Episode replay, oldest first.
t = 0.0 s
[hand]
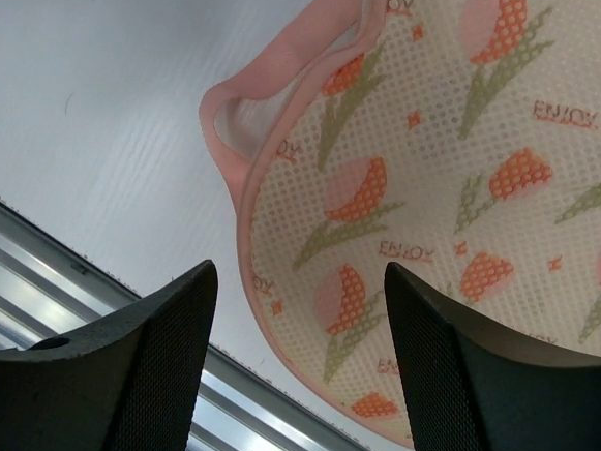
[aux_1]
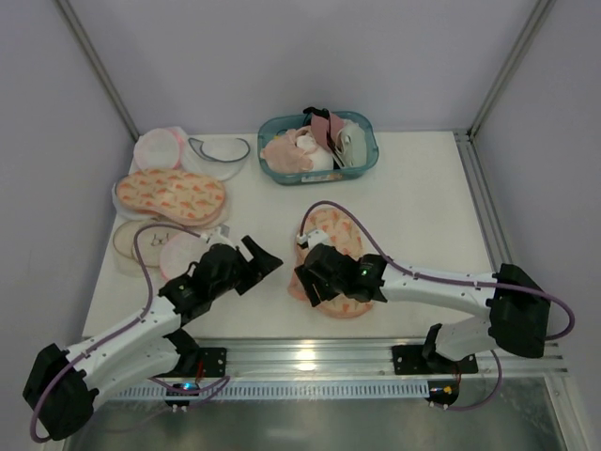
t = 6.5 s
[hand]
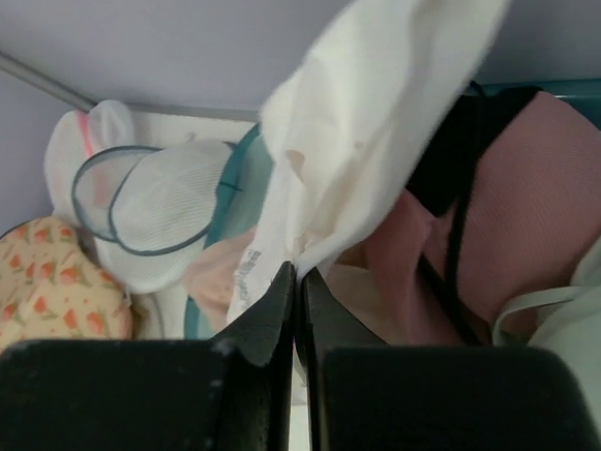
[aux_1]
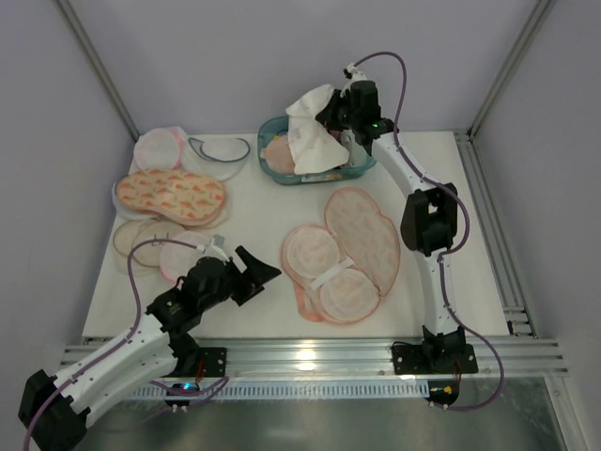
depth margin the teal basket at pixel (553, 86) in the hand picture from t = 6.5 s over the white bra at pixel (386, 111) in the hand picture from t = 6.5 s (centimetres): 9.8
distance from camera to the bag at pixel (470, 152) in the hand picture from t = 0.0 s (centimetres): 15.0
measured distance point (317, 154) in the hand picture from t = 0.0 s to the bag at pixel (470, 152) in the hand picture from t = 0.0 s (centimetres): 5.7
